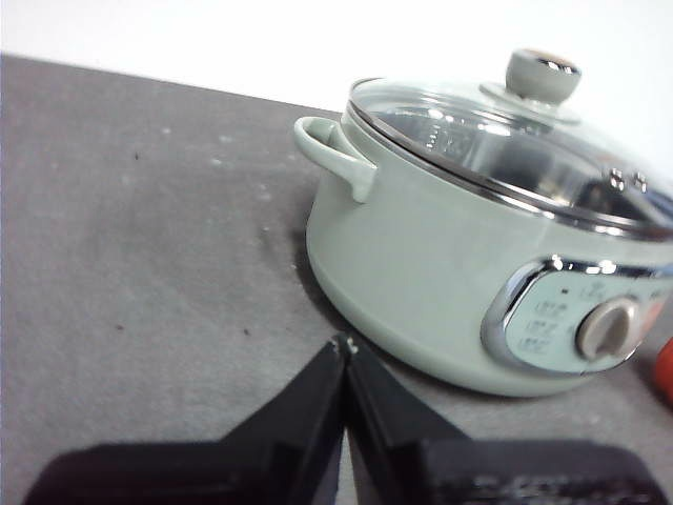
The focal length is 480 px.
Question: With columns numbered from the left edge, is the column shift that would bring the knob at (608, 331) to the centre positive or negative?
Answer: negative

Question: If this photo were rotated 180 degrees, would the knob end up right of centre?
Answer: no

